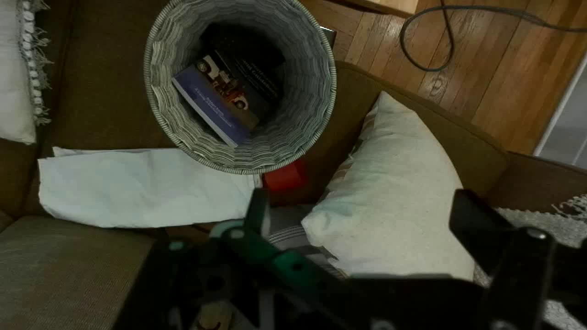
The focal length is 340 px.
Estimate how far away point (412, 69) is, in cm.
128.7
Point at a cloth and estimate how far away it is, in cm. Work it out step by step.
Position in the image: (143, 188)
Edges: (149, 149), (149, 227)
Size in the image = 227 - 149 = 78 px
Real size ~ 18.3 cm
Distance = focal length * real size / size in the image = 340 * 18.3 / 78 = 79.8 cm
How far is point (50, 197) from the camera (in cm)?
75.2
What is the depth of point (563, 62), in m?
1.331
